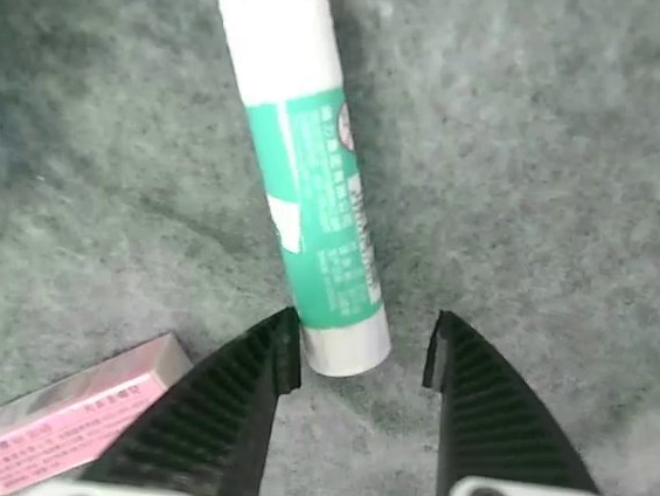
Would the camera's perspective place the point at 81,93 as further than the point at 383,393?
No

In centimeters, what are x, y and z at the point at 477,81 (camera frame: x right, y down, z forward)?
(3.2, -3.6, 11.4)

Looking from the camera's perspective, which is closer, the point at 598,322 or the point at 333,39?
the point at 333,39

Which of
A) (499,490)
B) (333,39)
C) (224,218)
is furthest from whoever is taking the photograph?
(224,218)

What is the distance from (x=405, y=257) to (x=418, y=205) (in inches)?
0.52

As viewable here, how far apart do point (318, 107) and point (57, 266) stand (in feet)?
0.247

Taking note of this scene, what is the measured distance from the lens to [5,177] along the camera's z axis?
12.2 centimetres

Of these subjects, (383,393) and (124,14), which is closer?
(124,14)

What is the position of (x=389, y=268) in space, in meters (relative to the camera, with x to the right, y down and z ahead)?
(0.015, 0.005, 0.128)

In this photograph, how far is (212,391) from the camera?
102mm

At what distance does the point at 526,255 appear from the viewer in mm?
126

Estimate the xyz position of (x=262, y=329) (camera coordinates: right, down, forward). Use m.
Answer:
(-0.016, 0.019, 0.122)

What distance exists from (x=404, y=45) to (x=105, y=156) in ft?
0.231

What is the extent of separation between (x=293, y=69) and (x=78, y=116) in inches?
2.04

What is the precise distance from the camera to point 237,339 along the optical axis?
11.8 centimetres

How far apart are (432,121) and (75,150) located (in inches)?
3.15

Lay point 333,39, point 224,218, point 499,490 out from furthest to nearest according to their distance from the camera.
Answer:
point 224,218
point 333,39
point 499,490

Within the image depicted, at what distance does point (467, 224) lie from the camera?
0.407ft

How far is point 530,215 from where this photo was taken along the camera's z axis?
4.86 inches

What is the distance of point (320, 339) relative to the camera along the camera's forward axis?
121 mm

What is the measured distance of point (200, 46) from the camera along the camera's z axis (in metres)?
0.113

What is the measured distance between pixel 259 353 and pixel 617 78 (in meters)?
0.098

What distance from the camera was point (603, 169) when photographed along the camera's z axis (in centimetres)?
12.0
